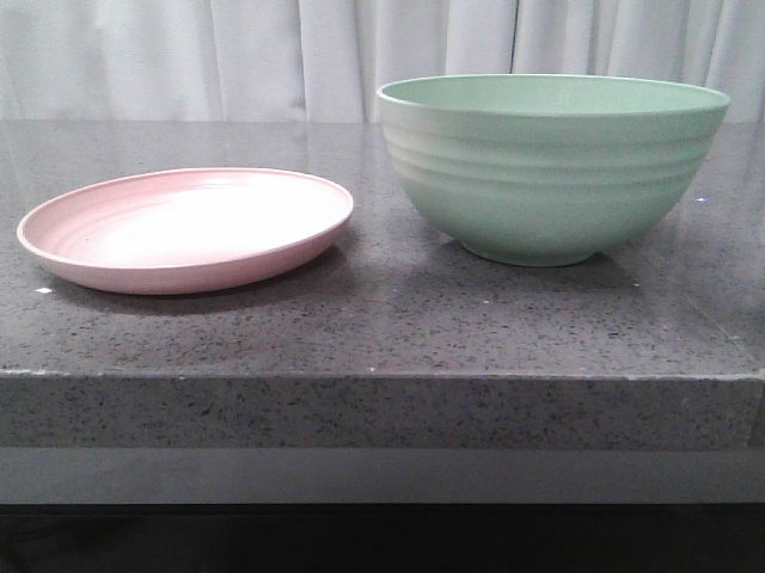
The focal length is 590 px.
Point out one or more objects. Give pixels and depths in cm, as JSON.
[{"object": "pink plate", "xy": [109, 236], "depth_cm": 39.4}, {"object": "white curtain", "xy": [61, 60], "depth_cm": 80.4}]
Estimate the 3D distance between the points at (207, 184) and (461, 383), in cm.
29.4
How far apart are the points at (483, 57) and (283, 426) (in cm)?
67.7
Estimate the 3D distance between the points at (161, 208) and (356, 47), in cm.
48.6
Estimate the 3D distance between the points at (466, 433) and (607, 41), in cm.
74.9
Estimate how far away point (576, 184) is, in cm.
28.1
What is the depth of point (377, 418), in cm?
25.8
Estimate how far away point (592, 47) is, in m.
0.824
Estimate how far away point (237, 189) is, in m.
0.459
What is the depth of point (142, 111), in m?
0.837
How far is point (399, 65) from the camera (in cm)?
80.4
